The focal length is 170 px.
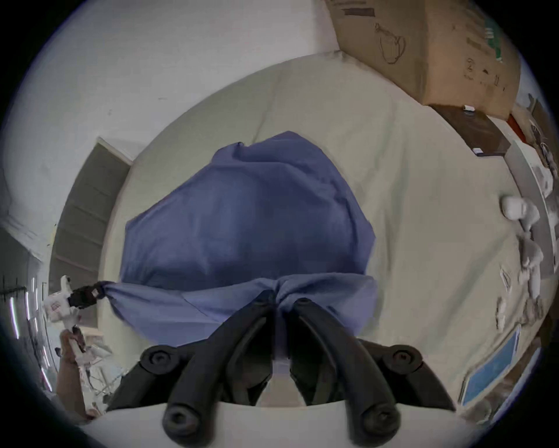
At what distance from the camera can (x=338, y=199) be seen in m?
0.21

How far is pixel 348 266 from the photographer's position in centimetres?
18.1

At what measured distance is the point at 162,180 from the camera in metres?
0.43

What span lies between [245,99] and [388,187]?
520 millimetres

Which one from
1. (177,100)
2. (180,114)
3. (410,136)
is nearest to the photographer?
(410,136)

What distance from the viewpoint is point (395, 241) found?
16.8 cm

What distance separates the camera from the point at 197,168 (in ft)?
1.21

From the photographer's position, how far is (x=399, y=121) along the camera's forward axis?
224mm

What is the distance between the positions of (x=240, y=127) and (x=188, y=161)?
0.18 m

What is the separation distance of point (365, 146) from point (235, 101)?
1.637 ft

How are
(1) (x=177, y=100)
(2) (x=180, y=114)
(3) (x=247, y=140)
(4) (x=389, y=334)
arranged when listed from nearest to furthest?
(4) (x=389, y=334), (3) (x=247, y=140), (1) (x=177, y=100), (2) (x=180, y=114)

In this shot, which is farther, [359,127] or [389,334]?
[359,127]

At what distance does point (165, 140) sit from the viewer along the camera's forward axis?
63.4 cm

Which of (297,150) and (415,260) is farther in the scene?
(297,150)

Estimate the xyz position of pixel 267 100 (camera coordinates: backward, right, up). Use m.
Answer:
(-0.389, -0.035, 0.354)

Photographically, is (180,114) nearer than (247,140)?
No

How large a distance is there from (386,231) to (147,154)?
3.739ft

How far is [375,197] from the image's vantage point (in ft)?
0.64

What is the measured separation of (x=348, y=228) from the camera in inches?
7.66

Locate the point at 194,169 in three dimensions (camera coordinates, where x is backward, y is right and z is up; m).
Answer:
(-0.372, -0.217, 0.138)

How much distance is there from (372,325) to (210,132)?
58.0 centimetres

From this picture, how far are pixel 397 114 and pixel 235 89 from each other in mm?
647

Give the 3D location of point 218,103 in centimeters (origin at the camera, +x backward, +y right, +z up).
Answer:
(-53.8, -25.4, 50.3)
